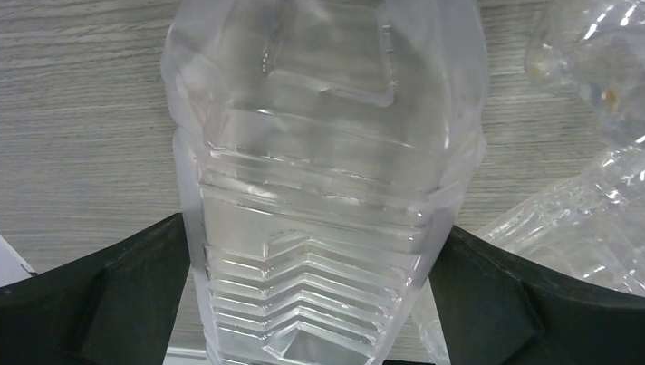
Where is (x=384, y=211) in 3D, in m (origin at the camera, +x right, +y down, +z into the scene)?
(0.016, 0.007, 0.101)

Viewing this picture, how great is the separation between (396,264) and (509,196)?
0.100 metres

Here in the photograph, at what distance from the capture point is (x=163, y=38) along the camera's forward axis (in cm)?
15.9

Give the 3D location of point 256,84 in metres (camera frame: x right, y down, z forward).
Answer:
(-0.015, -0.022, 0.088)

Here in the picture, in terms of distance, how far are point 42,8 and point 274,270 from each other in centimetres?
15.0

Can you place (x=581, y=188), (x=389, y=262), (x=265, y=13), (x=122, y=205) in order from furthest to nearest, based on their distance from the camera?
(x=122, y=205) > (x=581, y=188) > (x=389, y=262) > (x=265, y=13)

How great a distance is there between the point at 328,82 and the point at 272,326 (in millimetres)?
85

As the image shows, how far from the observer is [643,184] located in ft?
0.546

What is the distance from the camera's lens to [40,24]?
0.535 feet

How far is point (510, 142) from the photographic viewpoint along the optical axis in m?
0.166

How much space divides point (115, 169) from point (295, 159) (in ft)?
0.535

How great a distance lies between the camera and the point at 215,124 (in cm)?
9.3

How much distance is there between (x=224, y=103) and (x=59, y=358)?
0.194 feet

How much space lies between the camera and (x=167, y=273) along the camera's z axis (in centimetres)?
11.9

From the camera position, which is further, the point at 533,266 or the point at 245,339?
the point at 245,339

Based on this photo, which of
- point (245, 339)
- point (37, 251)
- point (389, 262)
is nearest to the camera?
point (389, 262)

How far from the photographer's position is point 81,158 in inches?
8.47

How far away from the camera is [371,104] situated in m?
0.088

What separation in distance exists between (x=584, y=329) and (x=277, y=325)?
0.093 m

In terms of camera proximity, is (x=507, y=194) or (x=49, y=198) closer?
(x=507, y=194)

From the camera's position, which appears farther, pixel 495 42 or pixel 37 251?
pixel 37 251

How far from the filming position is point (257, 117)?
9.1cm

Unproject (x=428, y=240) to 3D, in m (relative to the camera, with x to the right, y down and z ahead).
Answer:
(0.029, 0.016, 0.108)
